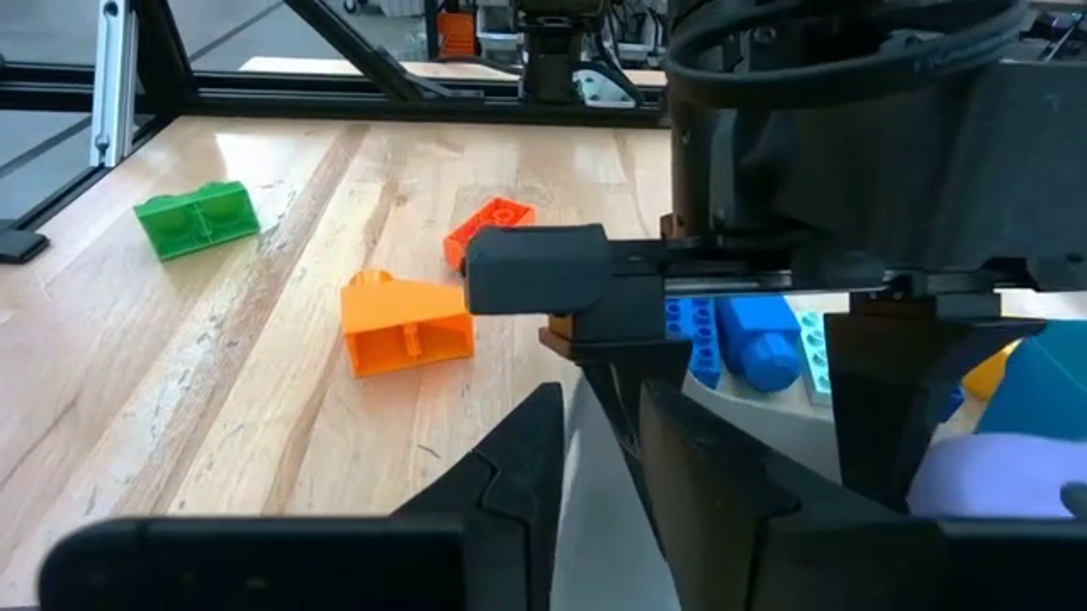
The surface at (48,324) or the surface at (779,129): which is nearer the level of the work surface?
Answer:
Of the surface at (48,324) and the surface at (779,129), the surface at (48,324) is lower.
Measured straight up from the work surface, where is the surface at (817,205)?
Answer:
Measured up from the work surface, the surface at (817,205) is at 15.5 cm.
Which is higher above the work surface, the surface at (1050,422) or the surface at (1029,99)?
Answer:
Of the surface at (1050,422) and the surface at (1029,99), the surface at (1029,99) is higher.
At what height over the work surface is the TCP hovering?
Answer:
To bring its tips level with the work surface, the hand must descend 12.9 cm.
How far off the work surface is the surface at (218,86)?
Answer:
The surface at (218,86) is 1.6 cm above the work surface.
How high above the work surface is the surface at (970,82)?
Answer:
Measured up from the work surface, the surface at (970,82) is at 18.7 cm.
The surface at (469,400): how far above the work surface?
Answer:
The surface at (469,400) is 0.0 cm above the work surface.
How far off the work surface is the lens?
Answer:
The camera is 21.4 cm above the work surface.
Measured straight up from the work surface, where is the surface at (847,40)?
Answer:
Relative to the work surface, the height of the surface at (847,40) is 18.3 cm.
